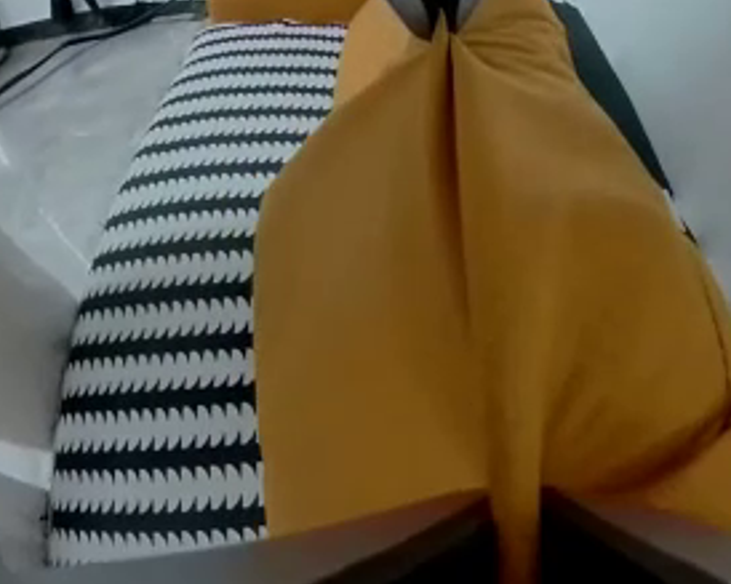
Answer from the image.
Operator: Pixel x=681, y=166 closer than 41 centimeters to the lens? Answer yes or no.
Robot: Yes
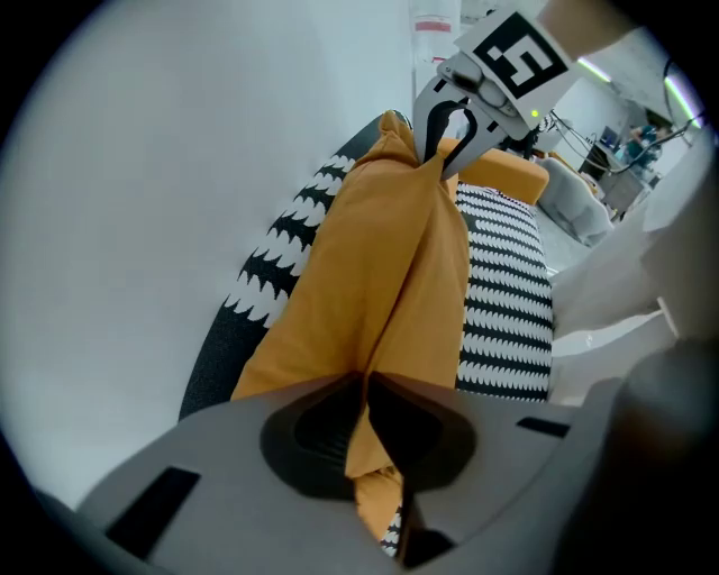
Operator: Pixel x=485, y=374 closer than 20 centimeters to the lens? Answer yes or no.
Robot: No
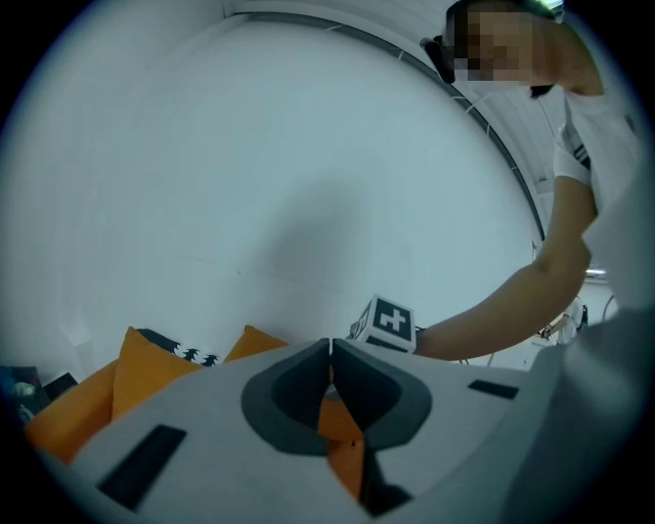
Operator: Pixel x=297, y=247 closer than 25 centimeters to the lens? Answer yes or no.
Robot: No
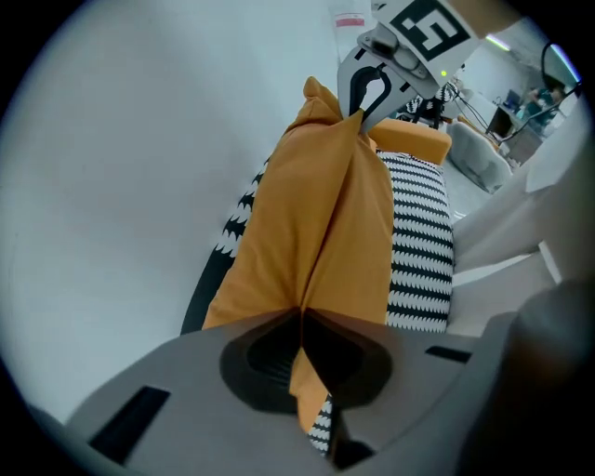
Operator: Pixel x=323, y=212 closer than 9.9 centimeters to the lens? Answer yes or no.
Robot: No
